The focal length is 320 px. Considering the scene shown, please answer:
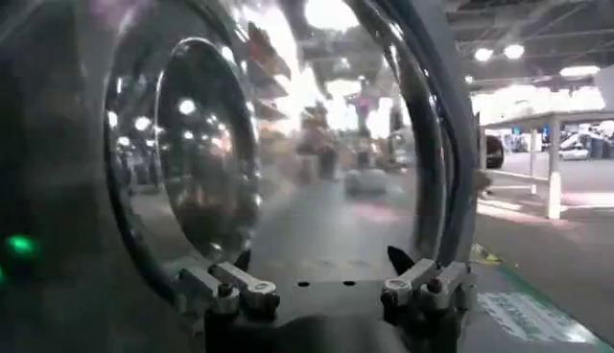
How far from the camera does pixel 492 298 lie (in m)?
1.194

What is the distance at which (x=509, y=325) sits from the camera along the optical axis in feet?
3.298

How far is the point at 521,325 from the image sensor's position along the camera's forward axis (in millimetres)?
998

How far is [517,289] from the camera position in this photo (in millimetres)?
1252

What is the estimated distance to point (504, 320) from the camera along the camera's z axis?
103.4 centimetres

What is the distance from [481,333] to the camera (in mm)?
970

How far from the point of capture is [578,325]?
985 mm

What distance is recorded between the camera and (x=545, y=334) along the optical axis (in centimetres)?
94.5

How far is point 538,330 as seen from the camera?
0.971 m
